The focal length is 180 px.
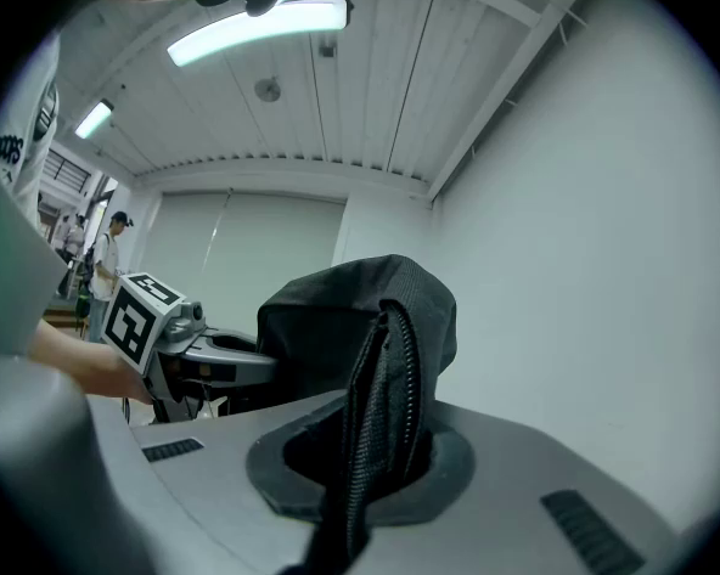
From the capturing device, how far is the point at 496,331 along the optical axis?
90.9 cm

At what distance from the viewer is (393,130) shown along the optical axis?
1.660 m

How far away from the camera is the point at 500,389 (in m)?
0.744

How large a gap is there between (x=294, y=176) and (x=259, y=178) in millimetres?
592

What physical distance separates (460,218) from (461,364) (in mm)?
1377

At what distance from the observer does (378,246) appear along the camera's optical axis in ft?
7.366

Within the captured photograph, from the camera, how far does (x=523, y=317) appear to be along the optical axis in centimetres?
74.1

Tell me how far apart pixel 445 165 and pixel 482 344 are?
1.830 metres

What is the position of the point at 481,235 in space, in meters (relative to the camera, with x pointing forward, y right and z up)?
(1.274, 0.951, 0.420)

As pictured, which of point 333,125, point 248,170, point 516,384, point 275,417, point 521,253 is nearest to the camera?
point 275,417

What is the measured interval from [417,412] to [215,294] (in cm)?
307.1

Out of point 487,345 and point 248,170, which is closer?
point 487,345

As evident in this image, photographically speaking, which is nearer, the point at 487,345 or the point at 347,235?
the point at 487,345

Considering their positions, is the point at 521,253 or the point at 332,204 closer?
the point at 521,253

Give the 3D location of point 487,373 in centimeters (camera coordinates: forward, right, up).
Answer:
(88.1, 74.2, -50.0)

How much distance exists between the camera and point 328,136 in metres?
1.881

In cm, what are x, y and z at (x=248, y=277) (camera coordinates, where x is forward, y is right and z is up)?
(235.3, -154.9, 14.4)

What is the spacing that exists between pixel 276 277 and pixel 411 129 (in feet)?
7.890

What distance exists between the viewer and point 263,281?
235.5cm

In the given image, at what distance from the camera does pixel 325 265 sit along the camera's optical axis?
2411 mm

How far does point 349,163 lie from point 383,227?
3.455 ft

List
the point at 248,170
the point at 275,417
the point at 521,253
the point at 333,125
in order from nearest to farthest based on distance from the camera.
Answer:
the point at 275,417 < the point at 521,253 < the point at 333,125 < the point at 248,170

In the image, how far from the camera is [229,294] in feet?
7.559
